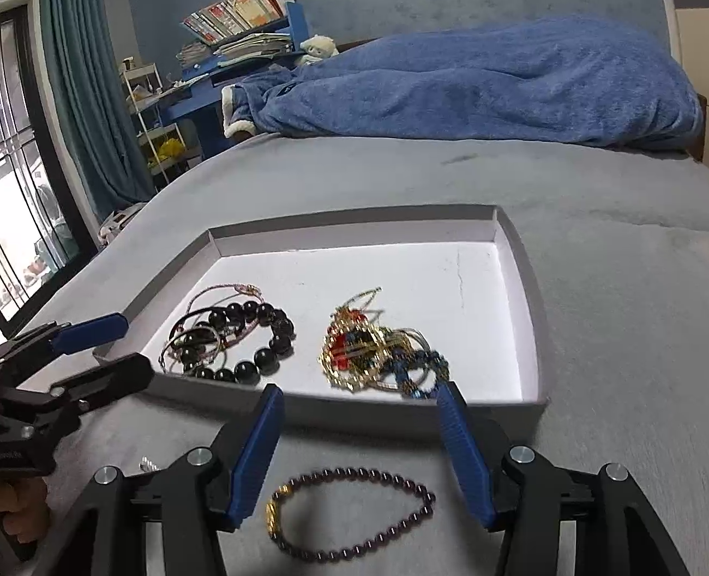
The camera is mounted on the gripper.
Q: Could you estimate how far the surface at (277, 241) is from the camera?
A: 325 mm
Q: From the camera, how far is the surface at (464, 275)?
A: 243 mm
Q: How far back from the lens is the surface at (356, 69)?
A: 997 mm
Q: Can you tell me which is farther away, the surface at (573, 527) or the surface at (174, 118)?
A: the surface at (174, 118)
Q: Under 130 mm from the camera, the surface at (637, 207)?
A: nope
